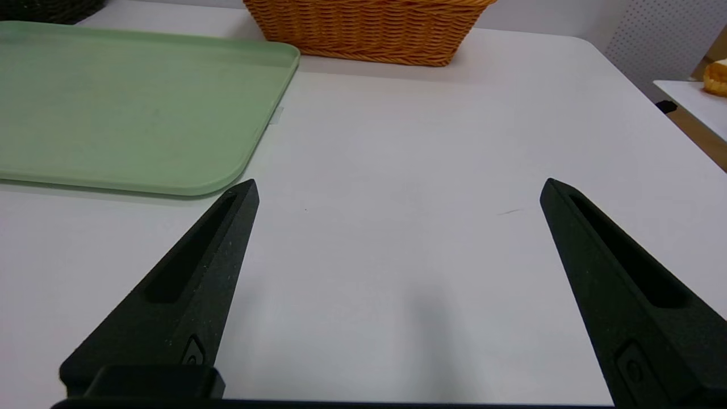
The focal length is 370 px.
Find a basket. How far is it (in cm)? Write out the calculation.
Location: (402, 32)
Edge pixels: (263, 33), (467, 33)
Apparent size = 467 - 263 = 204 px
True size ≈ 23.5 cm
Depth = focal length * true size / apparent size = 370 * 23.5 / 204 = 42.6 cm
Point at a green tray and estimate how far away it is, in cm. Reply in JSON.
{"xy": [137, 109], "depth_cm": 32.3}
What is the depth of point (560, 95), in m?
0.413
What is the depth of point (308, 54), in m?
0.451
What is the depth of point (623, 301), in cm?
8.3
